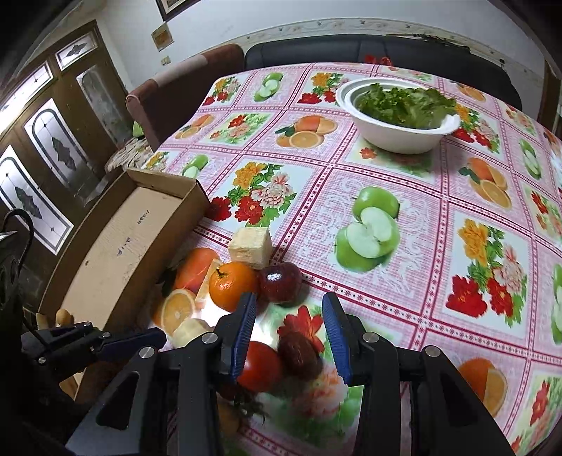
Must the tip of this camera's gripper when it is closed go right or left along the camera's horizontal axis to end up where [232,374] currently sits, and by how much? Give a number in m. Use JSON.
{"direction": "left", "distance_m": 0.020}

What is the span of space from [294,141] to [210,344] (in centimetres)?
25.6

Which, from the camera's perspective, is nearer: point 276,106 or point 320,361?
point 320,361

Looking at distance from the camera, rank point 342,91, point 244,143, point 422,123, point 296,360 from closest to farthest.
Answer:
point 296,360 → point 422,123 → point 342,91 → point 244,143

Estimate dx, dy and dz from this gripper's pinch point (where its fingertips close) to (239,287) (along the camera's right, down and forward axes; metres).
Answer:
(-0.033, -0.006, 0.010)

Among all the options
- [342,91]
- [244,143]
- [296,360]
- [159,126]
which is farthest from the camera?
[159,126]

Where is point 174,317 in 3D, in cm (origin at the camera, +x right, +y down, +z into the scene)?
(-9.7, 6.6, 16.2)

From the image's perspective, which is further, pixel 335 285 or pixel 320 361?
pixel 335 285

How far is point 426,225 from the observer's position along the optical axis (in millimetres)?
157

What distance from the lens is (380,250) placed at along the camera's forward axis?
0.515 feet

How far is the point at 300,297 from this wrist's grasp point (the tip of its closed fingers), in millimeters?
25

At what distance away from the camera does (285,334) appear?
0.130 meters

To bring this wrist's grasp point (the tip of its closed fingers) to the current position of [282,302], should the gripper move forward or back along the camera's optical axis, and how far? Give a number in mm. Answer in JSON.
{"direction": "forward", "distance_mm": 24}

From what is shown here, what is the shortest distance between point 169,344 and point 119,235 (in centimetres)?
18.7

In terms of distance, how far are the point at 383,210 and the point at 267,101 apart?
0.985ft

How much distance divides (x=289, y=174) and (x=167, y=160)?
0.246 m

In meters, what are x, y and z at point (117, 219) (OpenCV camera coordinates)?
(-0.263, -0.035, 0.259)

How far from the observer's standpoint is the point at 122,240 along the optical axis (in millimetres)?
227

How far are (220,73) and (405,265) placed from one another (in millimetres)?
1694

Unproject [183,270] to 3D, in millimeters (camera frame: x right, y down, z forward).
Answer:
(-98, 27, 187)

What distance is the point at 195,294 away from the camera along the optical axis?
0.561ft

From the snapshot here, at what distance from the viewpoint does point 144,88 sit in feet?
2.591

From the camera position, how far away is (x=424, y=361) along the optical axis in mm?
59

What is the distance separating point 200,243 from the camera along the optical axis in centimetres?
20.1

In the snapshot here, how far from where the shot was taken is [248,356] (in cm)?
10.8

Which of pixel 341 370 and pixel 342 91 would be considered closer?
pixel 341 370

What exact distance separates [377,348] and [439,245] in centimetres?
12.4
